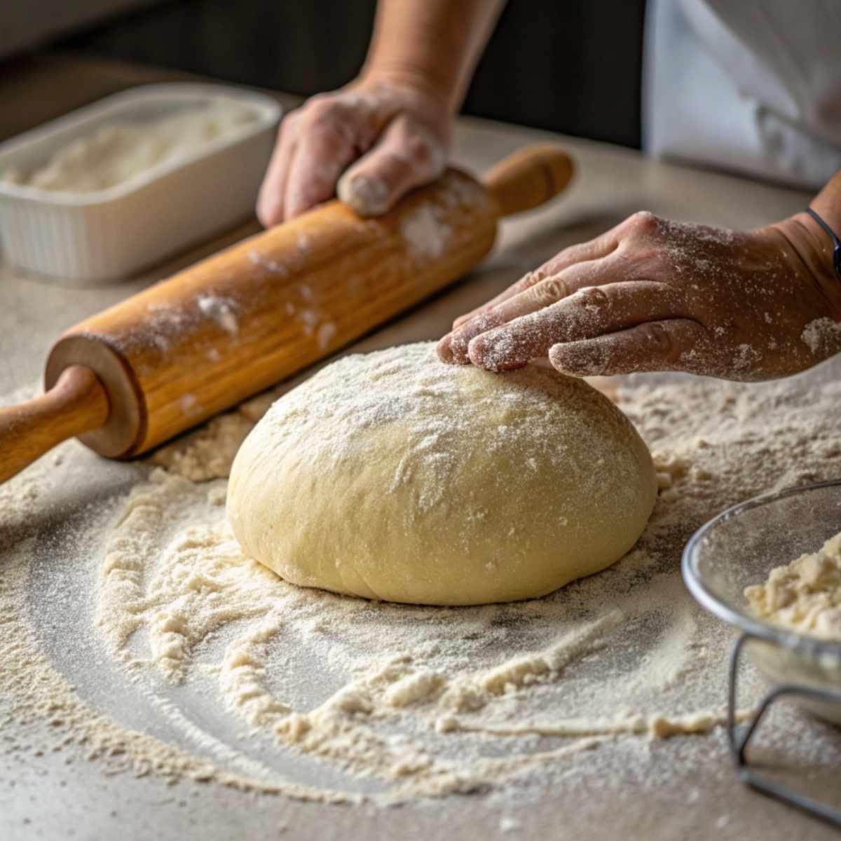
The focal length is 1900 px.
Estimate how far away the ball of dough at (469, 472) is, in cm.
81.8
